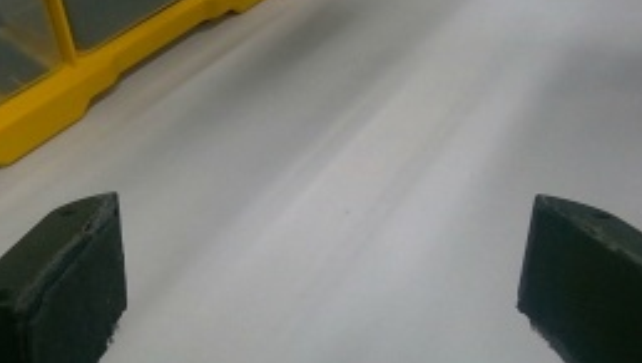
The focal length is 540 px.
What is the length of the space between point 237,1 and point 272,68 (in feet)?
0.218

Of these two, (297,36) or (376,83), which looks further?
(297,36)

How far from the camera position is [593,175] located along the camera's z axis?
0.304 metres

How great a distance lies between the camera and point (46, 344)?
6.7 centimetres

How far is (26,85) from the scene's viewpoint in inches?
10.71

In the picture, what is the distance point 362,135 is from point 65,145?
0.163 m

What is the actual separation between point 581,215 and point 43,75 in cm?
28.0

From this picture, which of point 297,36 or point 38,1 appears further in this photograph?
point 297,36

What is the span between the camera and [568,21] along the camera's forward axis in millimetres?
410

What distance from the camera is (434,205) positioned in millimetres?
279

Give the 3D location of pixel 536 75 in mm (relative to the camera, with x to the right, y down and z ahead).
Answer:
(137, -68, 361)

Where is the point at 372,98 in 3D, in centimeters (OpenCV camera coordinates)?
(3.0, -5.0, 33.1)

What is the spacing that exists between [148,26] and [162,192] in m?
0.116

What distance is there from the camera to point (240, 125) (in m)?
0.305

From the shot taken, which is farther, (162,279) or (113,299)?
(162,279)

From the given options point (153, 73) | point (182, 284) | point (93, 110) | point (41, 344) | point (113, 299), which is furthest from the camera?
point (153, 73)

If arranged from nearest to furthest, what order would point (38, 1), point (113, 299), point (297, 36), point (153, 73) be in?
point (113, 299) < point (38, 1) < point (153, 73) < point (297, 36)

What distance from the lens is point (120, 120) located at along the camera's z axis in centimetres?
29.8

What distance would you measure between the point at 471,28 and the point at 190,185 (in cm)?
23.7

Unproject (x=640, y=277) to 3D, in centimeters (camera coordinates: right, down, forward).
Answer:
(3.6, 1.1, 6.4)

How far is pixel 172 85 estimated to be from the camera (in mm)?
323

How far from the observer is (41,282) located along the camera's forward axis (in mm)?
67

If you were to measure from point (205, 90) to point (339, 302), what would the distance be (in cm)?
15.8
